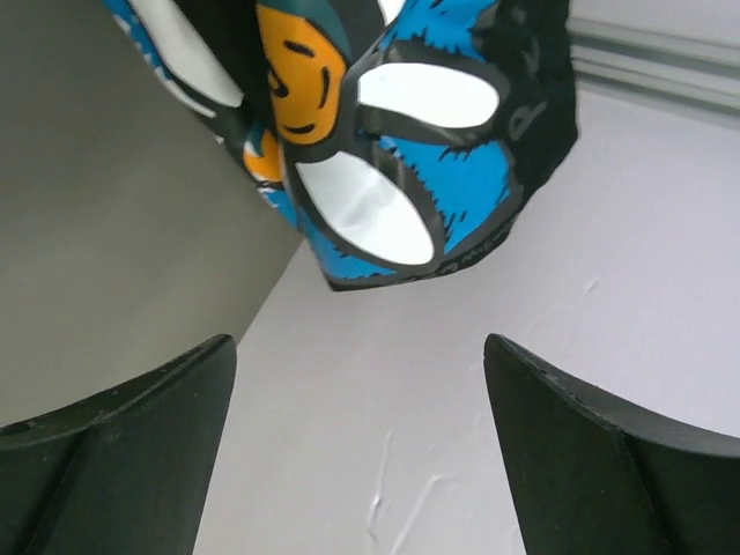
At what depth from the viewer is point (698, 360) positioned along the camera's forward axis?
239 millimetres

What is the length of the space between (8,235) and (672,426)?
0.199 metres

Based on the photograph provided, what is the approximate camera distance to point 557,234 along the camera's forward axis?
0.934 feet

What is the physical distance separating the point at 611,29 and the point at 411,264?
0.224 metres

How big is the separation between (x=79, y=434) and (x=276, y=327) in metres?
0.260

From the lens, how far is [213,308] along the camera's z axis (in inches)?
9.98

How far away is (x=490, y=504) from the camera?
255 mm

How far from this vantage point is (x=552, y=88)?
221mm

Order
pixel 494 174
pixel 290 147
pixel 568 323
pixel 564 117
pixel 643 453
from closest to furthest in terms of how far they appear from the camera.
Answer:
pixel 643 453 < pixel 290 147 < pixel 494 174 < pixel 564 117 < pixel 568 323

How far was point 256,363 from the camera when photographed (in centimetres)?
32.7

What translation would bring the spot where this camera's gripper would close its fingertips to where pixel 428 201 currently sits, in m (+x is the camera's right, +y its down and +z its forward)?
(0.026, -0.051, 0.027)

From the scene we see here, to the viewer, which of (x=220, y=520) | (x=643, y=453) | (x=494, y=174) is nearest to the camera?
(x=643, y=453)

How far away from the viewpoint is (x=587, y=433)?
3.20 inches

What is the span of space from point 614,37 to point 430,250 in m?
0.213

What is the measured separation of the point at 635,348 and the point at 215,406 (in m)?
0.229

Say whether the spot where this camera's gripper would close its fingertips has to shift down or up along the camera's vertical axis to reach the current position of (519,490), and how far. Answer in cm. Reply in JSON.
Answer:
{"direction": "down", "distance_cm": 3.3}

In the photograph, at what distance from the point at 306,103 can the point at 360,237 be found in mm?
62

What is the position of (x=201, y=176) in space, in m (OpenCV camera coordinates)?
(-0.077, -0.048, 0.207)

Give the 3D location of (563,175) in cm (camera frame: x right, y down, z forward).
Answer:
(12.6, -6.9, 29.3)

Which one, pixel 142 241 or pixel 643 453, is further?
pixel 142 241

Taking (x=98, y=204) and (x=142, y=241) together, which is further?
(x=142, y=241)

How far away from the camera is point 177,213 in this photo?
206mm

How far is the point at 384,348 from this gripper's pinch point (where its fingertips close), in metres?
0.157

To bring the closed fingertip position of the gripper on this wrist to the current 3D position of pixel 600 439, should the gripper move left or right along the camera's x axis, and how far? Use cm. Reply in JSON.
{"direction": "right", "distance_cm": 4.3}

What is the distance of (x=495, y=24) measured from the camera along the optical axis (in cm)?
16.7

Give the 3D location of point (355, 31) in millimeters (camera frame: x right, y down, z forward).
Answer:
(-4, -62, 112)
